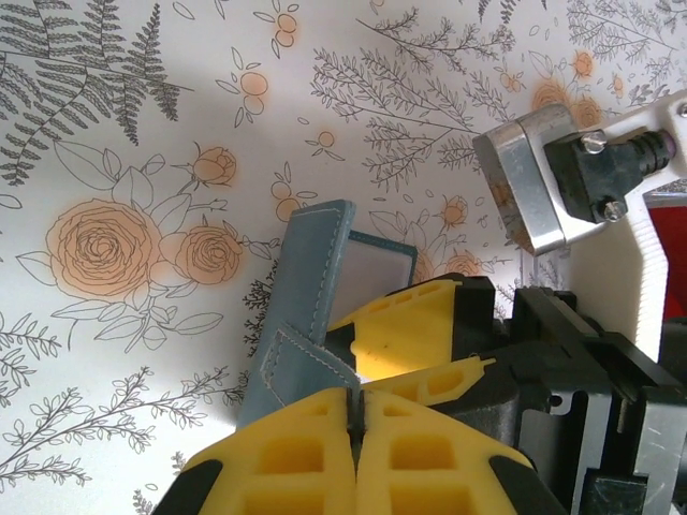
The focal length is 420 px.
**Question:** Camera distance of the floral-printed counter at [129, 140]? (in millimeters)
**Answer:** I'd say 172 mm.

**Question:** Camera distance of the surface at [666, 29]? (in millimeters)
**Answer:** I'd say 366 mm.

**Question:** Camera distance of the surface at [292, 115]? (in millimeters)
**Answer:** I'd say 205 mm.

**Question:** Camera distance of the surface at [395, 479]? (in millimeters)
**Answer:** I'd say 58 mm.

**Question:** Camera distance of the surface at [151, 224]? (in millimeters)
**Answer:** I'd say 176 mm.

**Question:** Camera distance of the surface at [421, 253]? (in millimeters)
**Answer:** I'd say 241 mm.

